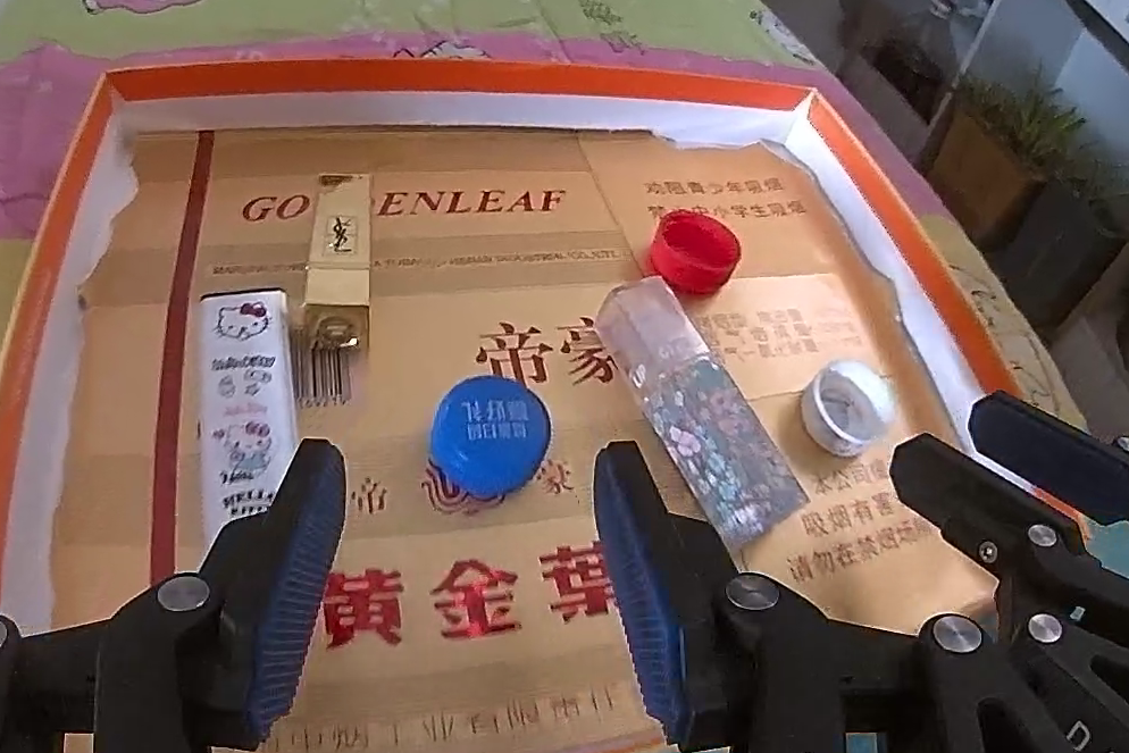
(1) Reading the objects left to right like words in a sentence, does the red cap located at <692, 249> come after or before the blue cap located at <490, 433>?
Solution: After.
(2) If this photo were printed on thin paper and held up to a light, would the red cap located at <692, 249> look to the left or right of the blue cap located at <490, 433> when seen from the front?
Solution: Right.
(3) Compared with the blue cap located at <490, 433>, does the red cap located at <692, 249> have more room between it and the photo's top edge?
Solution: No.
